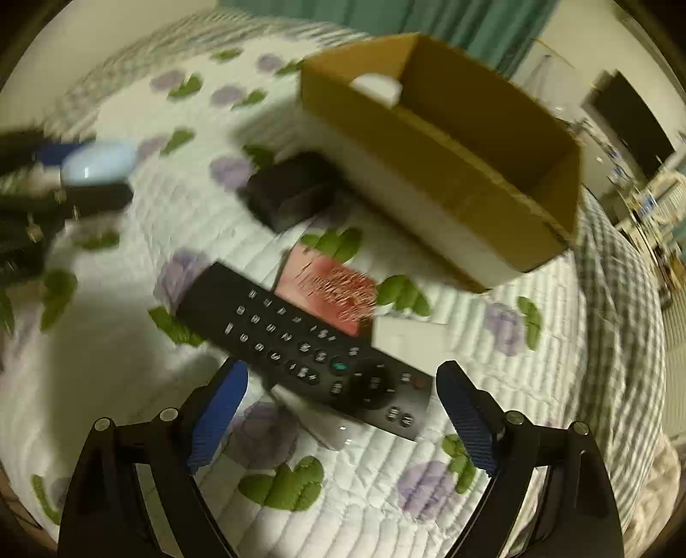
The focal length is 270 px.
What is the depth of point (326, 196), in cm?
19.8
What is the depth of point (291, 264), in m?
0.17
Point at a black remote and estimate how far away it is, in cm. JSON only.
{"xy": [308, 343], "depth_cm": 13.3}
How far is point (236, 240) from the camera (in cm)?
16.7
